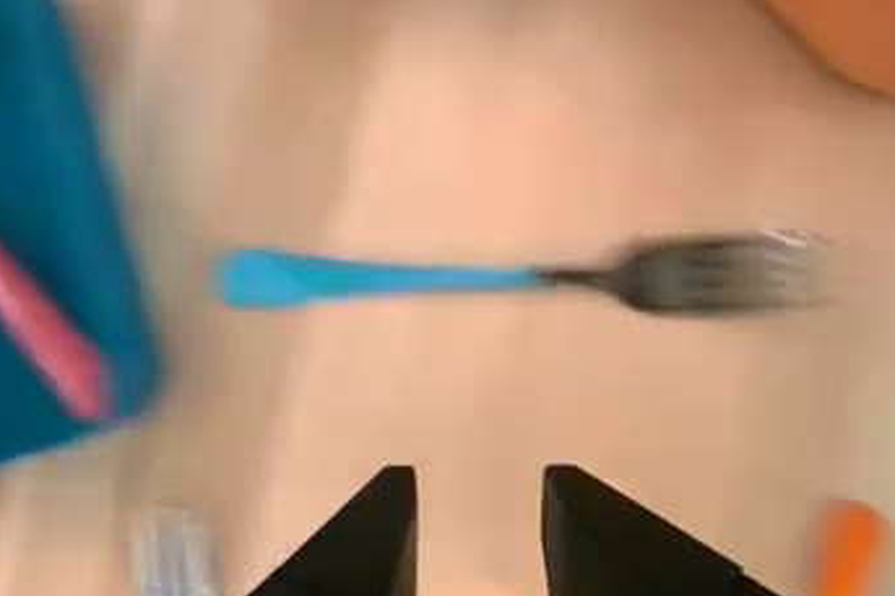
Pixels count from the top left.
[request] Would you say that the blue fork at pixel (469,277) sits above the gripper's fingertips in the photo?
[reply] Yes.
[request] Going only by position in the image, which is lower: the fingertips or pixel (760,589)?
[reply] Pixel (760,589).
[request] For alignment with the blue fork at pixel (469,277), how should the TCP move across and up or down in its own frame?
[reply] Right: 1.4 centimeters / down: 2.1 centimeters.
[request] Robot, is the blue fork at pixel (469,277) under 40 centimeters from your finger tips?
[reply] Yes.
